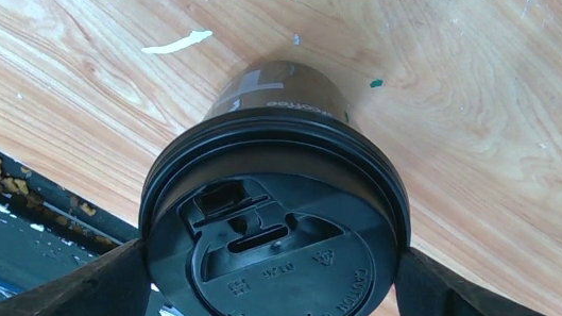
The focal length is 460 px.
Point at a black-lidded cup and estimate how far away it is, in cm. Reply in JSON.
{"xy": [273, 218], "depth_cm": 12.8}
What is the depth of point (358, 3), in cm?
19.9
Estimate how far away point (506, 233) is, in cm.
27.4
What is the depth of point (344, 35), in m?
0.207
